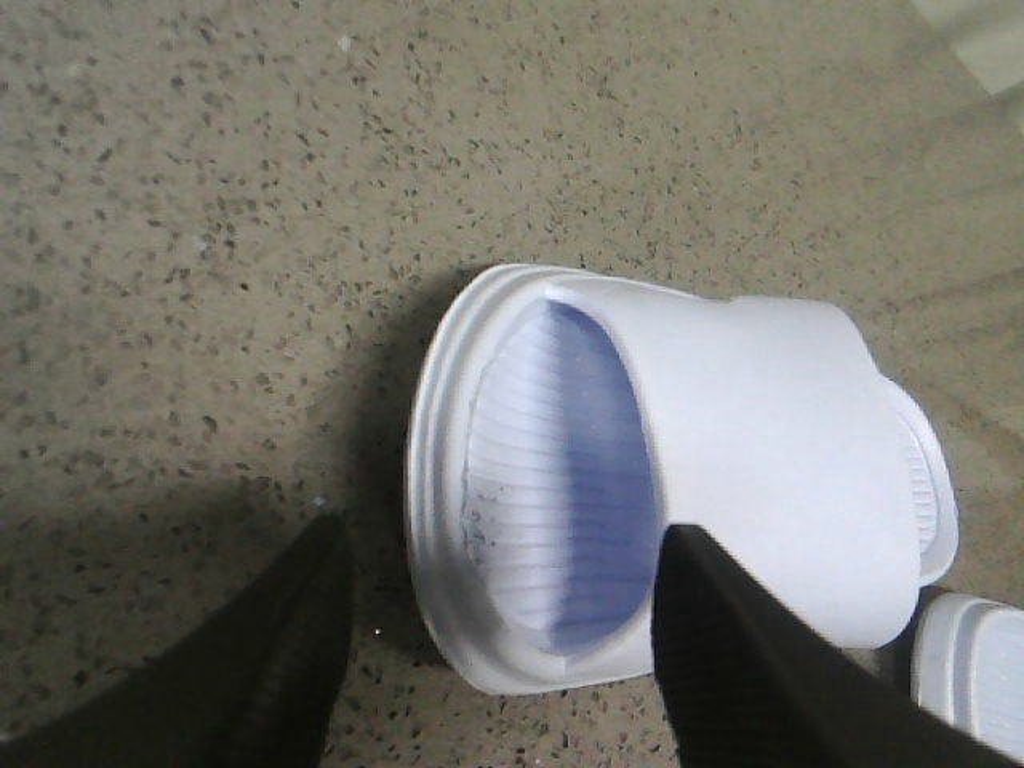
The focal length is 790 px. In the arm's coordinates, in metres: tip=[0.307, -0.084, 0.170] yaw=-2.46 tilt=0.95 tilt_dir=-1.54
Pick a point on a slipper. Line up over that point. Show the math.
Slipper: pixel (596, 412)
Going straight down, the gripper lands at: (404, 582)
Offset right in the picture ≈ 0.048 m
Offset up in the picture ≈ 0.040 m
Picture right, in the arm's axes = (cos(yaw), sin(yaw)) = (cos(-2.46), sin(-2.46)) = (-0.777, -0.630)
Picture up, in the arm's axes = (-sin(yaw), cos(yaw)) = (0.630, -0.777)
Move = offset right * picture right + offset up * picture up = 0.048 * (-0.777, -0.630) + 0.040 * (0.630, -0.777) = (-0.012, -0.061) m
New position = tip + move = (0.307, -0.084) + (-0.012, -0.061) = (0.295, -0.145) m
Length of the move = sqrt((-0.012)^2 + (-0.061)^2) = 0.062 m
Already lined up (within 0.02 m)? 0.062 >= 0.02, so no
